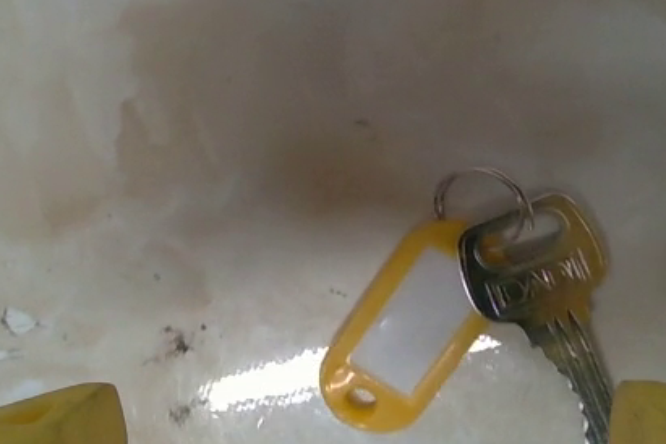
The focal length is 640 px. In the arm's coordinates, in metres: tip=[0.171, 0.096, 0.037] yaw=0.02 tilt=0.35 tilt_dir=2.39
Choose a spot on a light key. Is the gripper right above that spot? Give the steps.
Light key: at (535, 273)
Going straight down, the gripper lands at: (406, 324)
Error right in the picture ≈ 0.023 m
Error up in the picture ≈ 0.013 m
Picture right, in the arm's axes = (cos(yaw), sin(yaw)) = (cos(0.02), sin(0.02)) = (1.000, 0.020)
Picture up, in the arm's axes = (-sin(yaw), cos(yaw)) = (-0.020, 1.000)
Move = error right * picture right + error up * picture up = 0.023 * (1.000, 0.020) + 0.013 * (-0.020, 1.000) = (0.023, 0.013) m
Goal = tip + move = (0.171, 0.096) + (0.023, 0.013) = (0.194, 0.109) m
Length of the move = sqrt(0.023^2 + 0.013^2) = 0.026 m
Lined up (within 0.02 m)? 0.026 >= 0.02, so no
